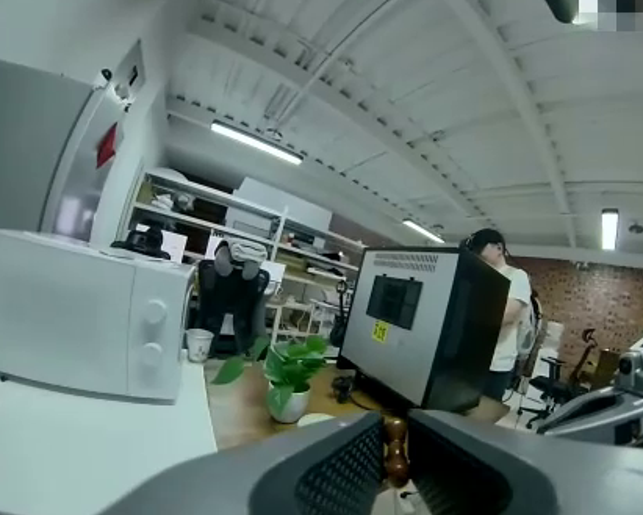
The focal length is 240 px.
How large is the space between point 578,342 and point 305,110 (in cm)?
527.6

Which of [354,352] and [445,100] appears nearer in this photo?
[354,352]

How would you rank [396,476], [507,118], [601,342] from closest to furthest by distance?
[396,476] < [507,118] < [601,342]

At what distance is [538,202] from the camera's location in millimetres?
2446

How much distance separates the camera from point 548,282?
2.983 meters

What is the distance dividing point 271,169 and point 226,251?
2.884 m

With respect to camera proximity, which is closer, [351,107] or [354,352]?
[354,352]

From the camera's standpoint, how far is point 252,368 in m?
0.725

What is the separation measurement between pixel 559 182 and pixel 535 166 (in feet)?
1.073

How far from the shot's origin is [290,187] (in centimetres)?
426.2

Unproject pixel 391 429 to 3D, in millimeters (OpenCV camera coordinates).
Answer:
(29, 79, 87)

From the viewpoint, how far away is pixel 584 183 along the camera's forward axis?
1.679m

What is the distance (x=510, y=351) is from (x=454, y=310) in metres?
0.746

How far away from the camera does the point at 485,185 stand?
109.65 inches

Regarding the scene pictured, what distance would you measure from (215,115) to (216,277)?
2662 millimetres

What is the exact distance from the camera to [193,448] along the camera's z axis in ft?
0.974

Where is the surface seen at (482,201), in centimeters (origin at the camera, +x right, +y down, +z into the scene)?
(243.6, -98.9, 314.6)

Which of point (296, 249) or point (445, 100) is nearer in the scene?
point (445, 100)

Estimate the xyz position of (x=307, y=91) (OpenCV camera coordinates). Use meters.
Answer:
(-0.201, -1.580, 2.146)

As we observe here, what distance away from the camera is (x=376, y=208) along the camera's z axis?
454.6 centimetres

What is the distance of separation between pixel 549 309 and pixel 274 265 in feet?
14.794

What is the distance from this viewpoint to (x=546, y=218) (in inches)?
103.98

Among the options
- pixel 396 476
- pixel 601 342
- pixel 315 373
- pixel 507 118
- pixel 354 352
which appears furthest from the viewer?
pixel 601 342
